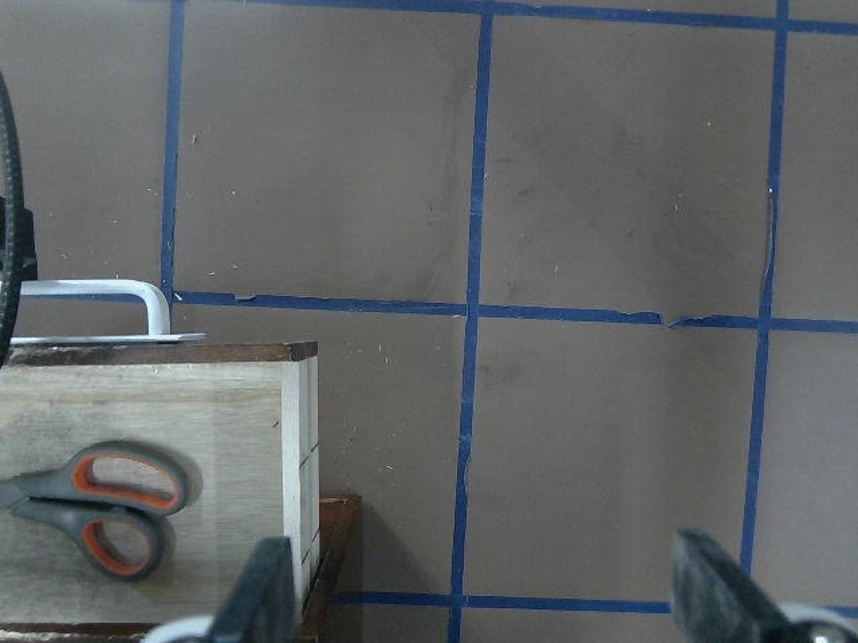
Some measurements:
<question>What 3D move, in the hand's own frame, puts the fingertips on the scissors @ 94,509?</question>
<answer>Left: 200 mm; down: 64 mm; forward: 175 mm.</answer>
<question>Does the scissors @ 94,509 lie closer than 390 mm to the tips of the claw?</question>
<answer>Yes.</answer>
